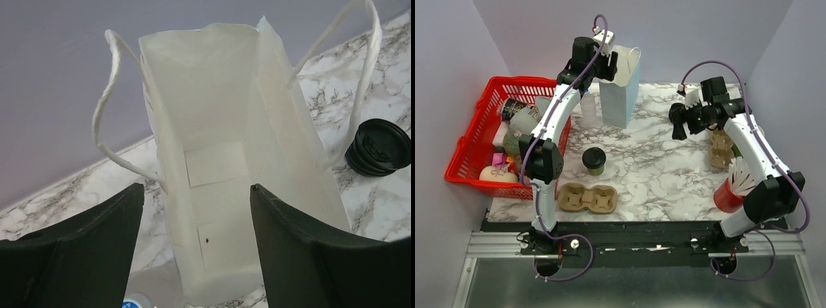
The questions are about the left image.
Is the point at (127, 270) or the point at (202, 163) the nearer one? point at (127, 270)
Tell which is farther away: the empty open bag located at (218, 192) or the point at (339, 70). point at (339, 70)
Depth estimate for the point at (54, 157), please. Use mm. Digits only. 407
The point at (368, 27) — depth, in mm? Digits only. 548
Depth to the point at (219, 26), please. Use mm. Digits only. 227
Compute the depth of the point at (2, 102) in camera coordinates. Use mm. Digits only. 278
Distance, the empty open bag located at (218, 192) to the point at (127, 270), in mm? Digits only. 327
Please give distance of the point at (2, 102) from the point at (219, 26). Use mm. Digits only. 252
